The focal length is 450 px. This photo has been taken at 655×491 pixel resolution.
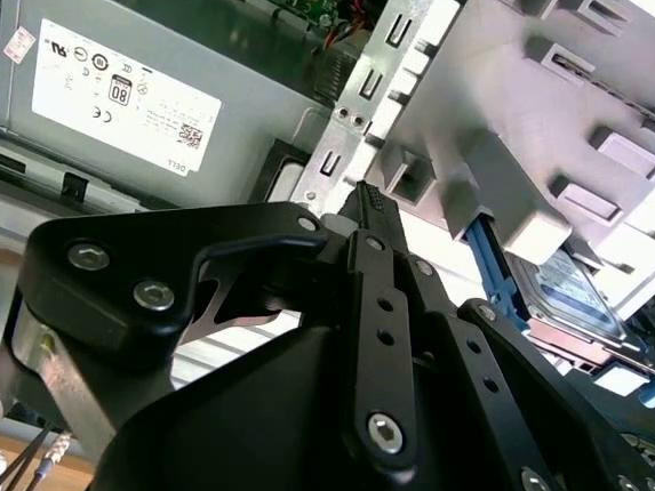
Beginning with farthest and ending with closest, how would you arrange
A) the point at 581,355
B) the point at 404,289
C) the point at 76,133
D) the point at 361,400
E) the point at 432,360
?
the point at 581,355
the point at 76,133
the point at 404,289
the point at 432,360
the point at 361,400

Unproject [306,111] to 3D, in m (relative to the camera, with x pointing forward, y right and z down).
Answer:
(0.198, -0.009, -0.059)

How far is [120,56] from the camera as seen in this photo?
0.19m

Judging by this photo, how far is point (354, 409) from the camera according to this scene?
6.7 cm

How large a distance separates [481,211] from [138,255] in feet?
0.99

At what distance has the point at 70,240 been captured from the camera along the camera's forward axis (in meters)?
0.08

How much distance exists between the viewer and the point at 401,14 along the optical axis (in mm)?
162

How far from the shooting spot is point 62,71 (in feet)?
0.64

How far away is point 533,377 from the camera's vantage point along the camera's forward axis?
10.3 cm

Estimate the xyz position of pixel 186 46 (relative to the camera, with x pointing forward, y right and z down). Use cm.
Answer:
(18.7, -5.8, -8.3)

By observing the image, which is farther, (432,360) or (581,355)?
(581,355)

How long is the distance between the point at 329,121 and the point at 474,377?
130mm

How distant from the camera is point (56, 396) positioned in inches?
3.14

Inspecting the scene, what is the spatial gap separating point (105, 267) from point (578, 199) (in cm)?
37.6

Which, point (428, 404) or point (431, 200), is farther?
point (431, 200)

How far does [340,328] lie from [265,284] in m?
0.03

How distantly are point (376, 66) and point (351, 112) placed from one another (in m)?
0.02

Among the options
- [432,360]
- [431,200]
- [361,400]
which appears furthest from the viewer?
[431,200]

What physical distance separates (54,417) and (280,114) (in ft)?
0.48

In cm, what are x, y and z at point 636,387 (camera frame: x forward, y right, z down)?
(27.6, 19.2, 8.9)

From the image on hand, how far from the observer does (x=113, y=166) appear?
217 mm

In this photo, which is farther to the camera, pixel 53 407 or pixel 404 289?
pixel 404 289

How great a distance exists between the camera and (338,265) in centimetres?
11.7
